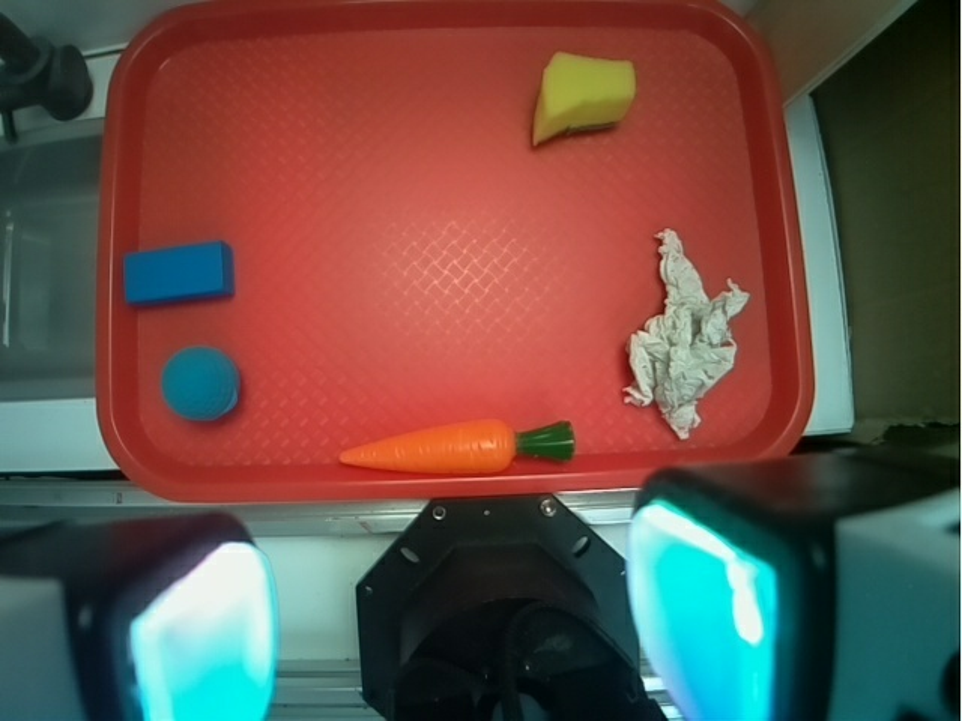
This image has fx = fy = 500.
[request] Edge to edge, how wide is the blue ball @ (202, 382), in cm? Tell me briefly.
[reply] 4.1 centimetres wide.
